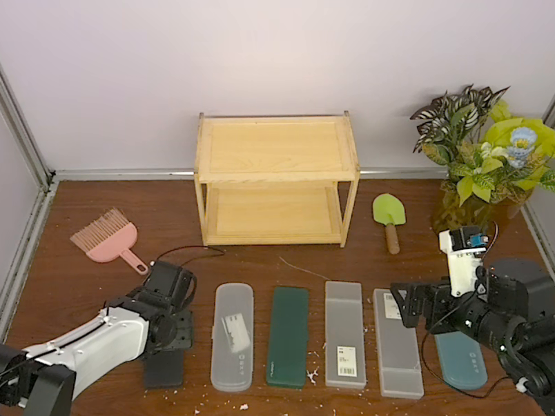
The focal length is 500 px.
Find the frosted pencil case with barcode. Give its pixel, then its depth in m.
(344, 300), 0.988 m
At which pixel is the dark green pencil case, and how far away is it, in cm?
(287, 360), 90.4 cm
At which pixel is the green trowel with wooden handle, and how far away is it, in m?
(388, 210), 1.157 m
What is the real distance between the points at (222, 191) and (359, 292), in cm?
39.8
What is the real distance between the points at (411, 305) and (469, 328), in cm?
7.7
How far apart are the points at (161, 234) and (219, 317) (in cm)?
25.6
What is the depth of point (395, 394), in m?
0.881
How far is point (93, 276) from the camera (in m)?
1.060
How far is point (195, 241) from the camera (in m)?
1.081
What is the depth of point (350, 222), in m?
1.027
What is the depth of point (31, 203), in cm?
124.3
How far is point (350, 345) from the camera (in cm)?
90.8
